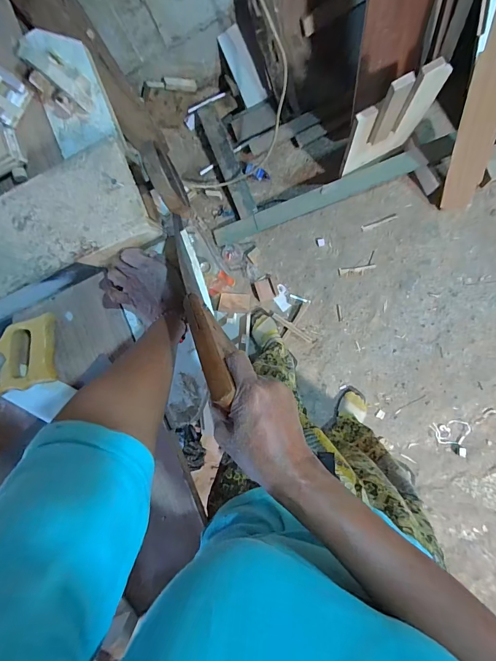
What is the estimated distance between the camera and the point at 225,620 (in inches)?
7.36

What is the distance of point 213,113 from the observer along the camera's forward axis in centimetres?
116.4

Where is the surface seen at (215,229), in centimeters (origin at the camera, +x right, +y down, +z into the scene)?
(-11.5, -36.2, 122.1)

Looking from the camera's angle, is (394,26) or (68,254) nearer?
(68,254)

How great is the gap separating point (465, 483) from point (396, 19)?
129.9cm

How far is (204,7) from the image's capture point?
2.958ft

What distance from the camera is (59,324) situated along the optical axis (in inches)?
19.57

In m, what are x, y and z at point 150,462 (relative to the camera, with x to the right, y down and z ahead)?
(-0.066, 0.089, 0.231)

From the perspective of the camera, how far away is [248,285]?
121.7 centimetres

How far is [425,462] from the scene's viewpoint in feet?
3.669

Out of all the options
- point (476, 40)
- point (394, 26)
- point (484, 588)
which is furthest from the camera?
point (484, 588)

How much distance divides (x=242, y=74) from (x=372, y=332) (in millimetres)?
917

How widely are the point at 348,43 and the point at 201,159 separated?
0.562 meters

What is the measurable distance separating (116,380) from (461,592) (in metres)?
0.297

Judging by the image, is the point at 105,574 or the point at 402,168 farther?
the point at 402,168

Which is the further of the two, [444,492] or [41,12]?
[444,492]

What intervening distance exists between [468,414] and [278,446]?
1.115 metres

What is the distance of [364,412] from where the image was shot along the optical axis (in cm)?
113.9

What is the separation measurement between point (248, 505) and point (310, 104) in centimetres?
118.0

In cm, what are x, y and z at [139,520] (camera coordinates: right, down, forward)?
(-6.8, 11.9, 21.5)

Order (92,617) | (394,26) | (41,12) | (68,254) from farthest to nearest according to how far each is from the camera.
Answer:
(394,26), (41,12), (68,254), (92,617)

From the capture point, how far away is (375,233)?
115.7 cm

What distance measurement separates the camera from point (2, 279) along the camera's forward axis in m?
0.434
